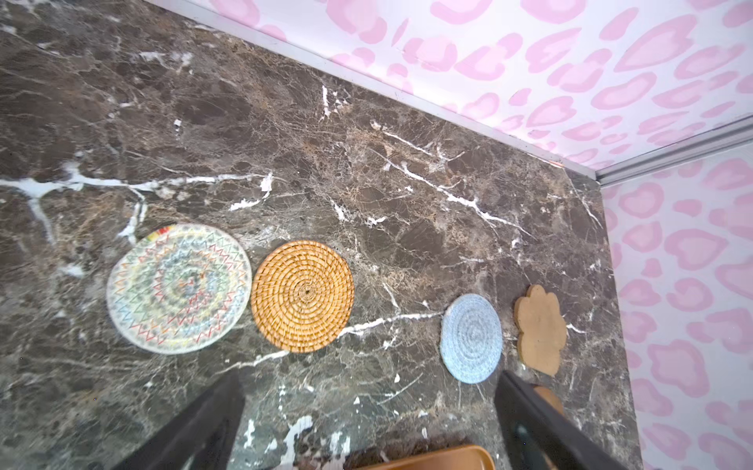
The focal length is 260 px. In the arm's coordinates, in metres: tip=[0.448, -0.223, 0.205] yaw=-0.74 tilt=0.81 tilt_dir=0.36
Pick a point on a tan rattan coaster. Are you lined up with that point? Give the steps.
Tan rattan coaster: at (302, 291)
Where the gripper would land if lowered straight down: (281, 335)
Error right in the picture ≈ 0.019 m
Error up in the picture ≈ 0.040 m
Picture right, in the arm's axes = (cos(yaw), sin(yaw)) = (cos(-0.74), sin(-0.74)) = (0.738, -0.674)
Picture up, in the arm's axes = (-sin(yaw), cos(yaw)) = (0.674, 0.738)
Move = error right × picture right + error up × picture up = 0.019 × (0.738, -0.674) + 0.040 × (0.674, 0.738) = (0.041, 0.017) m
New position = tip + move = (0.448, -0.223) + (0.041, 0.017) = (0.489, -0.206) m
Distance to move = √(0.041² + 0.017²) = 0.044 m
Lined up (within 0.02 m)? 0.044 ≥ 0.02, so no
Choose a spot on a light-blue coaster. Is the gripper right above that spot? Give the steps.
Light-blue coaster: at (471, 327)
Where the gripper would land if lowered straight down: (281, 335)
Error right in the picture ≈ 0.246 m
Error up in the picture ≈ -0.003 m
Picture right, in the arm's axes = (cos(yaw), sin(yaw)) = (cos(-0.74), sin(-0.74)) = (0.738, -0.674)
Picture up, in the arm's axes = (-sin(yaw), cos(yaw)) = (0.674, 0.738)
Move = error right × picture right + error up × picture up = 0.246 × (0.738, -0.674) + (-0.003) × (0.674, 0.738) = (0.180, -0.168) m
New position = tip + move = (0.448, -0.223) + (0.180, -0.168) = (0.628, -0.391) m
Distance to move = √(0.180² + (-0.168)²) = 0.246 m
Lined up (within 0.02 m)? 0.246 ≥ 0.02, so no
